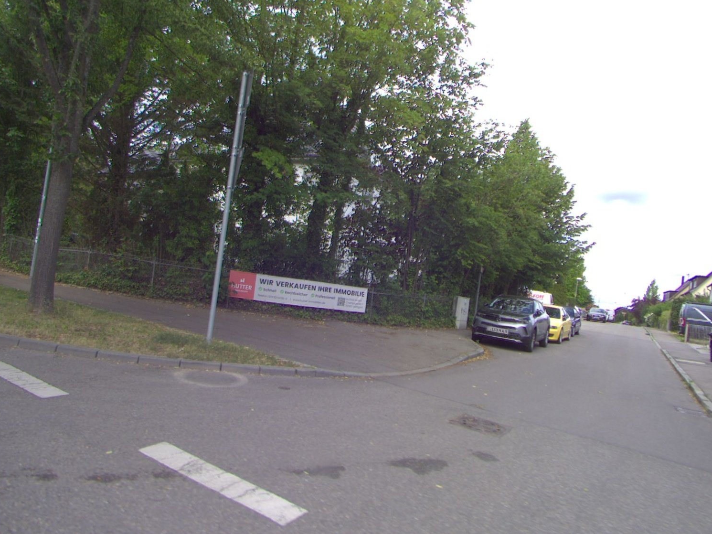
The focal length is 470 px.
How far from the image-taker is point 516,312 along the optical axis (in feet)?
45.8

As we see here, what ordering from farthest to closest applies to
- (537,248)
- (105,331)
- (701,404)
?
1. (537,248)
2. (701,404)
3. (105,331)

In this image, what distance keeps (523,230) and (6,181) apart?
1857 cm

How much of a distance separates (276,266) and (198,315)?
3.79 metres

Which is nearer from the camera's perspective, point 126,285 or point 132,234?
point 126,285

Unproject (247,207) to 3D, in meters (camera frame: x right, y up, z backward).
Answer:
(-2.96, 1.55, -12.90)

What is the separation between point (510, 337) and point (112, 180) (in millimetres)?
13582

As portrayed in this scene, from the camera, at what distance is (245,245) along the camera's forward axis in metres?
12.8

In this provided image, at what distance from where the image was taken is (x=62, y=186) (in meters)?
7.91

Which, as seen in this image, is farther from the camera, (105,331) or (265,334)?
(265,334)

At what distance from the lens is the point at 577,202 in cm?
1952

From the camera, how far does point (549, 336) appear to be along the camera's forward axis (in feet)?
56.8

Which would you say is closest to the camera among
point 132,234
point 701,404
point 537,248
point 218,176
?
point 701,404

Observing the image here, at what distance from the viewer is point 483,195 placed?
1682cm

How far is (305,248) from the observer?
14.6 m

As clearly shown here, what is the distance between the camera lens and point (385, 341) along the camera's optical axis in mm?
11178

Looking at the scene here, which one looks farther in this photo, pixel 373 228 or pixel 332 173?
pixel 373 228

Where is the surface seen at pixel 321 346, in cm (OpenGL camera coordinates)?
(-68, -150, -926)

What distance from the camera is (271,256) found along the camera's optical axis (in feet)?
48.5

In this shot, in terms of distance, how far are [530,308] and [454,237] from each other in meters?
3.35

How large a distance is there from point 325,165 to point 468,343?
6.55m

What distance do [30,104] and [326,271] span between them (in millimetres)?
10059

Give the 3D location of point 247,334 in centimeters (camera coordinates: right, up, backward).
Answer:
(-215, -128, -936)
